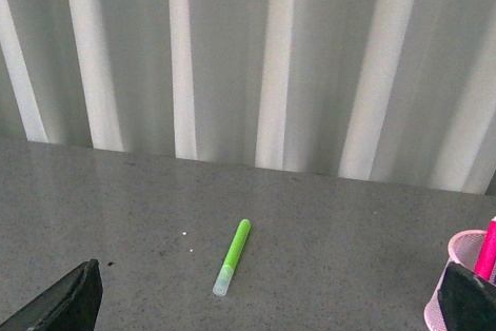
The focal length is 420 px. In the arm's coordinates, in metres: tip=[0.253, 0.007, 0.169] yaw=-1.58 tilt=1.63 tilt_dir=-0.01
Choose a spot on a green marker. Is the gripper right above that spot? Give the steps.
Green marker: at (224, 276)
Going straight down, the gripper lands: below the picture
Offset right in the picture ≈ -0.006 m
Offset up in the picture ≈ 0.307 m
Picture right, in the arm's axes = (cos(yaw), sin(yaw)) = (cos(-1.58), sin(-1.58)) = (-0.009, -1.000)
Picture up, in the arm's axes = (-sin(yaw), cos(yaw)) = (1.000, -0.009)
Move = offset right × picture right + offset up × picture up = -0.006 × (-0.009, -1.000) + 0.307 × (1.000, -0.009) = (0.307, 0.003) m
Target = tip + move = (0.253, 0.007) + (0.307, 0.003) = (0.560, 0.010) m
Distance to move = √(0.307² + 0.003²) = 0.307 m
Lined up (within 0.02 m)? 0.307 ≥ 0.02, so no
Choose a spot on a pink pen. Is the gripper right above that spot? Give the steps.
Pink pen: at (494, 239)
Going straight down, the gripper lands: below the picture
Offset right in the picture ≈ 0.236 m
Offset up in the picture ≈ 0.235 m
Picture right, in the arm's axes = (cos(yaw), sin(yaw)) = (cos(-1.58), sin(-1.58)) = (-0.009, -1.000)
Picture up, in the arm's axes = (-sin(yaw), cos(yaw)) = (1.000, -0.009)
Move = offset right × picture right + offset up × picture up = 0.236 × (-0.009, -1.000) + 0.235 × (1.000, -0.009) = (0.233, -0.238) m
Target = tip + move = (0.253, 0.007) + (0.233, -0.238) = (0.486, -0.231) m
Distance to move = √(0.233² + (-0.238)²) = 0.333 m
Lined up (within 0.02 m)? 0.333 ≥ 0.02, so no
